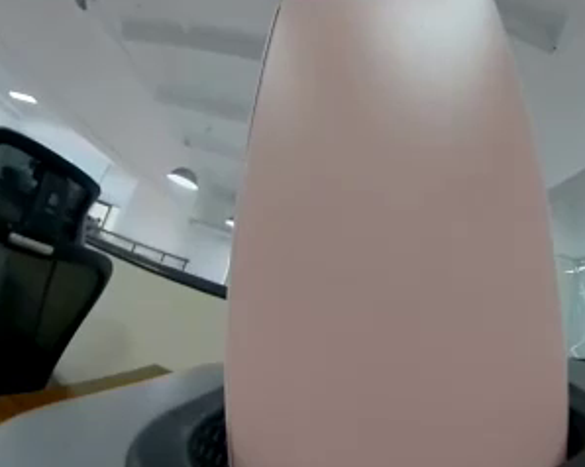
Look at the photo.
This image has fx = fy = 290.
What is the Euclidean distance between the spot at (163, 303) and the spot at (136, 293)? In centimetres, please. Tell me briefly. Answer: Measured in 3D, the distance from the spot at (163, 303) to the spot at (136, 293) is 10.4 cm.
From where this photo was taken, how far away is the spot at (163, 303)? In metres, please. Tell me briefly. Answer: The z-distance from the camera to the spot at (163, 303) is 0.947 m.
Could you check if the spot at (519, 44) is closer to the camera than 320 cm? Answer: Yep.
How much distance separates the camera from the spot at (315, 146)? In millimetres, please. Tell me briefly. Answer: Relative to the camera, the spot at (315, 146) sits at a depth of 79 mm.
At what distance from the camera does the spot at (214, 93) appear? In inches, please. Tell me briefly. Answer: From where the picture was taken, the spot at (214, 93) is about 170.2 in away.
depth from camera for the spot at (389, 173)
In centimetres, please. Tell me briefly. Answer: Along the camera's viewing axis, the spot at (389, 173) is 7.1 cm out.
